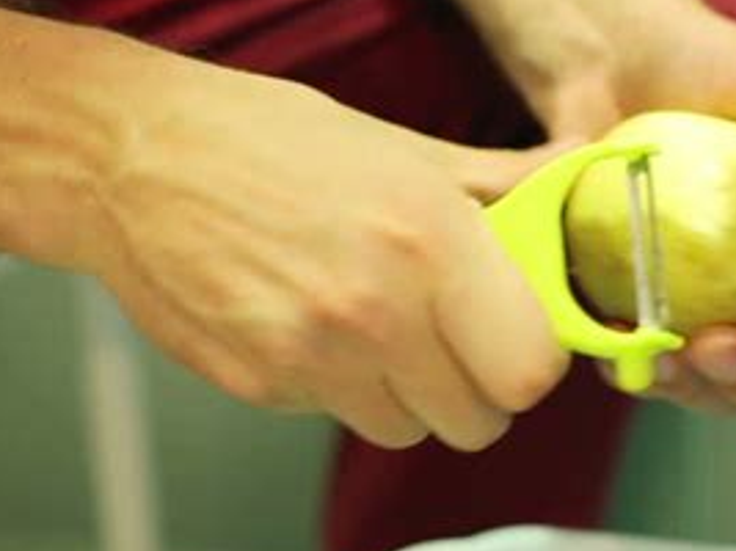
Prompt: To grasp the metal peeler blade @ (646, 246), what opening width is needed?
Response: 0.8 centimeters

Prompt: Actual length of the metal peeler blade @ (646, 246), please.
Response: 4.8 centimeters

